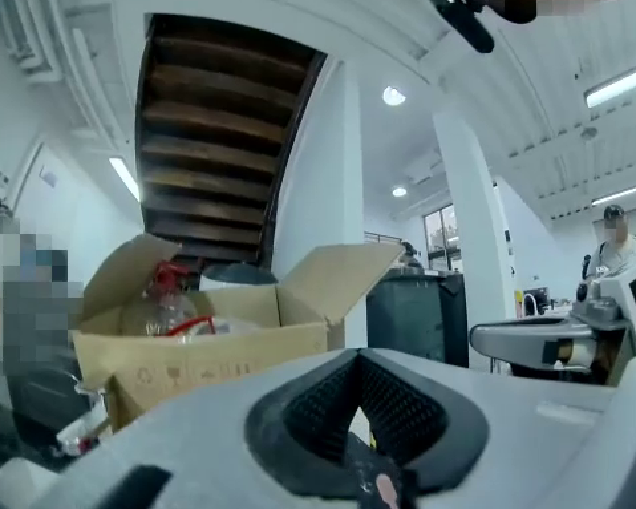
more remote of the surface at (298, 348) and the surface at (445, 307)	The surface at (445, 307)
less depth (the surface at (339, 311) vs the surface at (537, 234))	The surface at (339, 311)
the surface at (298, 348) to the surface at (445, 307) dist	1.28 metres
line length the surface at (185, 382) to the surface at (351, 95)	1.35 metres
